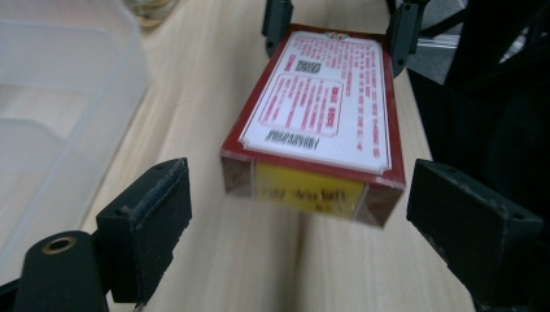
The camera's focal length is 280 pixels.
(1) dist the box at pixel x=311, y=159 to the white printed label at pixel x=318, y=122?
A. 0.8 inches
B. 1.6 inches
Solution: A
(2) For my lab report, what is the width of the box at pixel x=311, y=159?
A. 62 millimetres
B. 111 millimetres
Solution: A
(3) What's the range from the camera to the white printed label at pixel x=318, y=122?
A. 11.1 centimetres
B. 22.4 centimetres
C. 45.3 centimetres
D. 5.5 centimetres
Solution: A
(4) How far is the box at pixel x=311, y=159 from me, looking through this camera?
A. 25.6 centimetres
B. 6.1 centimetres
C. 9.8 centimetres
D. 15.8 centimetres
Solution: C
